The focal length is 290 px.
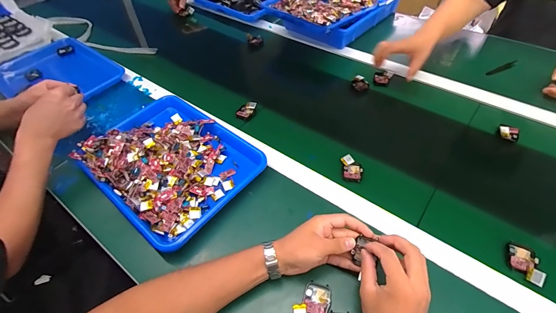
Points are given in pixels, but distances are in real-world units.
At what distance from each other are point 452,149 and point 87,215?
4.022 feet

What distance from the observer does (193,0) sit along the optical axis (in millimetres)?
1026

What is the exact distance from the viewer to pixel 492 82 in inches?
28.27

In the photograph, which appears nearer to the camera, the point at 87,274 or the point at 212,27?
the point at 87,274

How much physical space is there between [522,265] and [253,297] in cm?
39.9

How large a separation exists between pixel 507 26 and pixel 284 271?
99.6cm

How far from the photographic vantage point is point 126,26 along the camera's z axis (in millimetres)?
1338

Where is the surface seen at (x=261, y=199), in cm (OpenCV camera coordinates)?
(-2.9, 7.8, 53.2)

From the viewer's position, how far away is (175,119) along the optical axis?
0.646m

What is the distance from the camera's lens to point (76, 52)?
0.907m

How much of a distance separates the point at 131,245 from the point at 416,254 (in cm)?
57.0

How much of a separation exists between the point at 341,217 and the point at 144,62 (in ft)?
2.895

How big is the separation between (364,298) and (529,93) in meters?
0.665

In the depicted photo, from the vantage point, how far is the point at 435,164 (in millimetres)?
1209

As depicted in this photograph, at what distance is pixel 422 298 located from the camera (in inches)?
13.15

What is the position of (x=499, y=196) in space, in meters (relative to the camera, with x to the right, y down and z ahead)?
(0.805, 0.145, 1.069)

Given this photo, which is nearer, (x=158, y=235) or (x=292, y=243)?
(x=292, y=243)

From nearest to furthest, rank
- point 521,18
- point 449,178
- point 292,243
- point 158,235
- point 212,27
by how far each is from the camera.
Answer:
1. point 292,243
2. point 158,235
3. point 521,18
4. point 212,27
5. point 449,178

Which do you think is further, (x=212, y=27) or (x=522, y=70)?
(x=212, y=27)

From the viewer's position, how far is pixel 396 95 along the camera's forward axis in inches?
28.34

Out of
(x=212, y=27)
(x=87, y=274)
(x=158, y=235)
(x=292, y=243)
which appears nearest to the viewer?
(x=292, y=243)

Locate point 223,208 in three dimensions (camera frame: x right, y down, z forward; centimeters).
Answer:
(-9.6, 9.2, 52.0)

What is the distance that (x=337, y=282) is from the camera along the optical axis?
432mm
